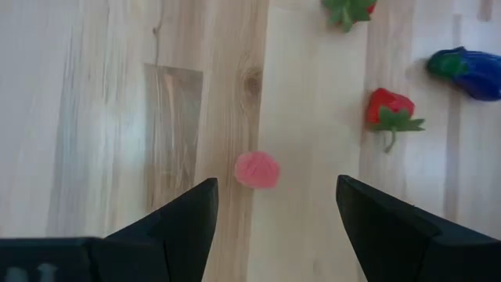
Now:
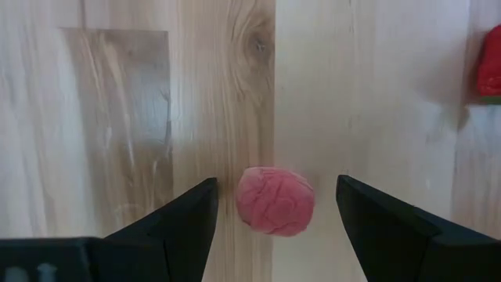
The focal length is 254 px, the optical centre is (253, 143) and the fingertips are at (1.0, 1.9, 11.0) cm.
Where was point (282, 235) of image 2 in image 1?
[261, 186]
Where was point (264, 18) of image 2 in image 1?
[257, 71]
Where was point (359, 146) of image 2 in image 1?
[306, 149]
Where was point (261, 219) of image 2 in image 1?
[249, 178]
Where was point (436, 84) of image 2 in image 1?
[348, 117]
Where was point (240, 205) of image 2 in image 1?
[237, 171]
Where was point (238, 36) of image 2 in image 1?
[242, 78]
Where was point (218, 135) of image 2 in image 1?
[225, 134]
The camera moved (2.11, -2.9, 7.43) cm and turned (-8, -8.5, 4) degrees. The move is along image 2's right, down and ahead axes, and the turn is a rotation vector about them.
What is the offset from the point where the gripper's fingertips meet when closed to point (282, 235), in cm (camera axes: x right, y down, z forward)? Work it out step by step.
Same point in image 1: (261, 186)
Lens distortion: small
With the camera's turn undone = (261, 186) rotated by (8, 8.5, -4) degrees = (301, 149)
Parallax in y = 149 - 235 = -86 px
Pixels from centre = 149 - 143 = 6 px
Depth = (focal length * move down - pixels from centre * move ahead) / parallax = (254 * (-2.9) - 6 * 7.43) / (-86) = (-736.6 - 44.58) / (-86) = -781.18 / (-86) = 9.1 cm
Right of the camera = (x - centre x) * depth / focal length = (282 - 253) * 9.1 / 254 = 1.0 cm
Down from the camera = (y - centre y) * depth / focal length = (235 - 143) * 9.1 / 254 = 3.3 cm
From the fingertips = (right, down, depth) - fingertips = (1.0, 3.3, 9.1) - (1.0, 1.9, 11.0) = (0.0, 1.4, -1.9) cm
Would the fingertips close on that exact spot? yes
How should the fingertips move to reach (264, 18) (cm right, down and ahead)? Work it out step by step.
Same point in image 1: (257, 71)
Lens distortion: small
With the camera's turn undone = (257, 71) rotated by (8, 8.5, -4) degrees = (290, 28)
Parallax in x = 290 - 264 = 26 px
Pixels from centre = 290 - 253 = 37 px
Depth = (focal length * move right - pixels from centre * move ahead) / parallax = (254 * 2.11 - 37 * 7.43) / 26 = (535.94 - 274.91) / 26 = 261.03 / 26 = 10.0 cm
Right of the camera = (x - centre x) * depth / focal length = (264 - 253) * 10.0 / 254 = 0.4 cm
Down from the camera = (y - centre y) * depth / focal length = (18 - 143) * 10.0 / 254 = -4.9 cm
From the fingertips = (right, down, depth) - fingertips = (0.4, -4.9, 10.0) - (1.0, 1.9, 11.0) = (-0.6, -6.8, -1.0) cm
Would the fingertips close on that exact spot? no
